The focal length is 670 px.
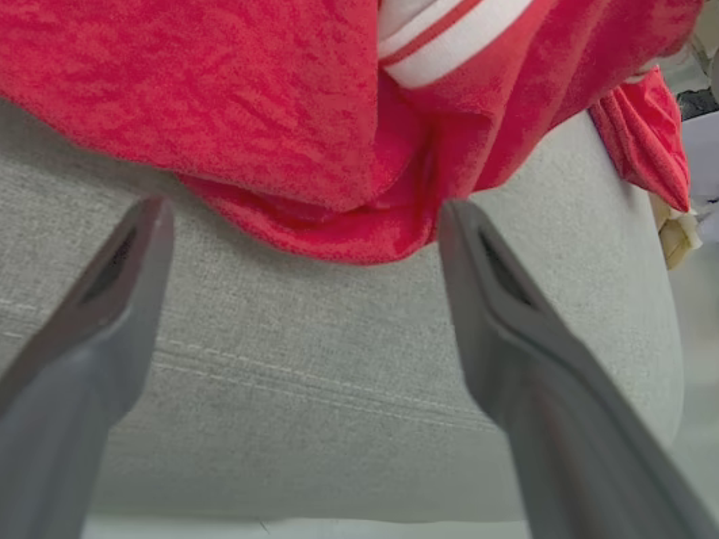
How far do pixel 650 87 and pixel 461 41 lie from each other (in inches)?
12.86

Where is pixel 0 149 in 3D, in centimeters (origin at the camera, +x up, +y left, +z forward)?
(2.8, 8.4, 14.4)

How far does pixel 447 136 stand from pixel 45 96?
0.113 meters

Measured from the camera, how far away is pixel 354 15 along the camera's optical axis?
0.508 feet

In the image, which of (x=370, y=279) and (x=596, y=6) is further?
(x=370, y=279)

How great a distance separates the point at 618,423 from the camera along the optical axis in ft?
0.244

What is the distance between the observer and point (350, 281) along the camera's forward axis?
0.236 metres

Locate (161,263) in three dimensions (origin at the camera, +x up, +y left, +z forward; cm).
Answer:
(0.1, 2.8, 9.2)

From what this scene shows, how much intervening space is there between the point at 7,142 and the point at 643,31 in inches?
6.93

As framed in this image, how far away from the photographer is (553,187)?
1.251 ft

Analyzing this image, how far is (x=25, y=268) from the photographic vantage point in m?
0.155

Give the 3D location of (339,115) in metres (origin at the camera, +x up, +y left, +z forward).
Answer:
(0.040, 0.005, 0.169)

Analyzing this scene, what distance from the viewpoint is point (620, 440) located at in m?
0.073

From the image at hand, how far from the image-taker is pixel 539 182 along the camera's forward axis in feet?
1.203

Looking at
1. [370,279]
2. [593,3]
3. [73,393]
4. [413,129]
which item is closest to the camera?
[73,393]

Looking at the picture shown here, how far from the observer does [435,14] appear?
16.1 cm

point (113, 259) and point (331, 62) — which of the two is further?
point (331, 62)

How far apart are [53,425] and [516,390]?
52 millimetres

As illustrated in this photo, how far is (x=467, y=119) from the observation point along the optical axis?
0.188 m

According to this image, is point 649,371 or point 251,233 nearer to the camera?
point 251,233

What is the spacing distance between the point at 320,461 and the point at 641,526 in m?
0.216

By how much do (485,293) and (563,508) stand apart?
0.026m

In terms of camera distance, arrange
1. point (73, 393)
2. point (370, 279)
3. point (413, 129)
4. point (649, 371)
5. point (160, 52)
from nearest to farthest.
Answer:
point (73, 393), point (160, 52), point (413, 129), point (370, 279), point (649, 371)
